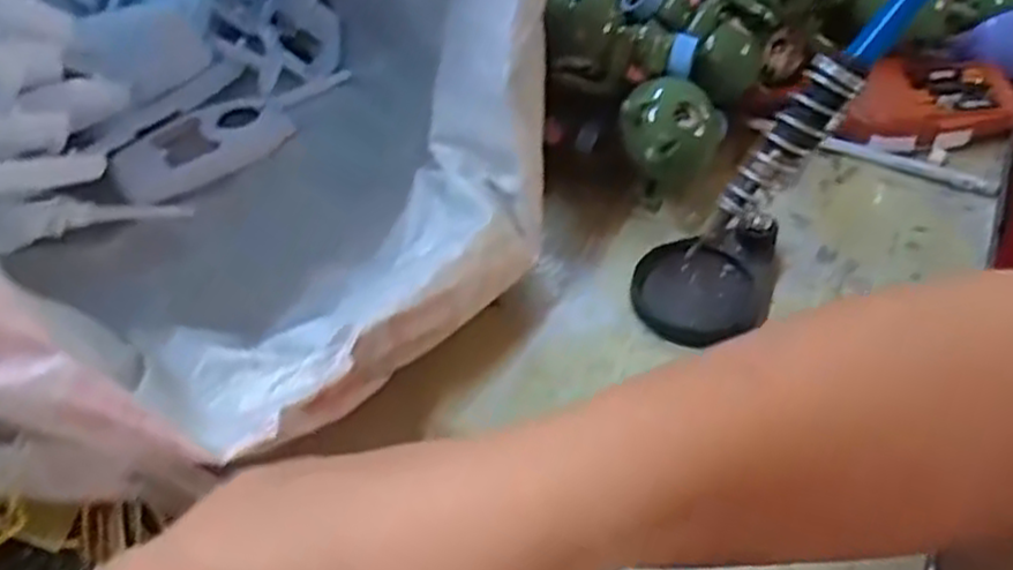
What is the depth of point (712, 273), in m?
0.434
